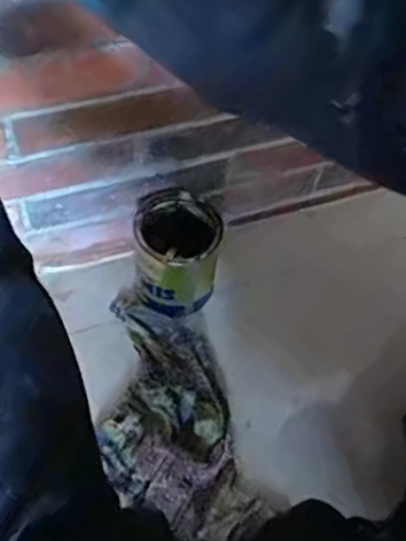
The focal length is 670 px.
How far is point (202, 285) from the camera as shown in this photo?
2.611ft

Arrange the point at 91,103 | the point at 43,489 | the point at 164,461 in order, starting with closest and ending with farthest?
the point at 43,489 → the point at 91,103 → the point at 164,461

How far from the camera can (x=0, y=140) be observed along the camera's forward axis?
24.77 inches

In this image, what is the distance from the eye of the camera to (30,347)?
0.329 m

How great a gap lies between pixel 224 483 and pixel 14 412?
42.9 cm

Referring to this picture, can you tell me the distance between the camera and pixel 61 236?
2.541ft

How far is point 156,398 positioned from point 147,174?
0.244m

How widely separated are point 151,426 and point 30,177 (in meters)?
0.299

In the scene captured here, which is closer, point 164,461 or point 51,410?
point 51,410

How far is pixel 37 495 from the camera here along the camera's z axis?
0.297 meters

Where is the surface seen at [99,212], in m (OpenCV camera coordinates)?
(-0.119, -0.067, 0.767)

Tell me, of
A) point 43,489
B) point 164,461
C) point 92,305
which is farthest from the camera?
point 92,305

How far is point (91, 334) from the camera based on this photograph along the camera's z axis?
0.804 m

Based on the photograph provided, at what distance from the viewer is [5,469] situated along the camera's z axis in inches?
11.63

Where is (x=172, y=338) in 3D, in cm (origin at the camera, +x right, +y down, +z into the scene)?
(-3.6, 8.1, 79.8)

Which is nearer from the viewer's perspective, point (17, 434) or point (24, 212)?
point (17, 434)

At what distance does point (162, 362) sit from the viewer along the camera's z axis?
0.772m

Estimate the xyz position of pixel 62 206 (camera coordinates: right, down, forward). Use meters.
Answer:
(-0.157, -0.071, 0.742)

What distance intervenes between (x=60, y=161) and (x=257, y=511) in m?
0.412

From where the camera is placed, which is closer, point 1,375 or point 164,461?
point 1,375

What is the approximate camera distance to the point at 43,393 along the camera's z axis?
324 millimetres

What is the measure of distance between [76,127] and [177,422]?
1.077 feet

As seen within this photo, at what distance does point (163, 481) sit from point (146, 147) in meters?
0.346
